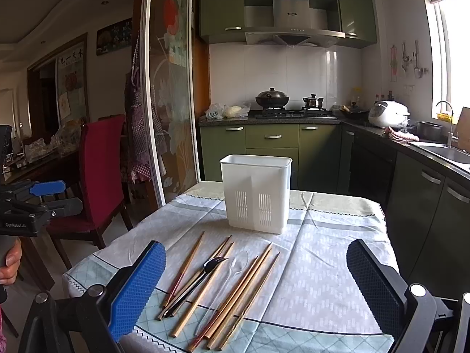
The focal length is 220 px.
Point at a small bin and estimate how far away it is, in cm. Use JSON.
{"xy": [256, 183], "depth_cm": 44.0}
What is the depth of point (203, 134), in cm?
187.8
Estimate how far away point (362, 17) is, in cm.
153.6
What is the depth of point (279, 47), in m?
2.051
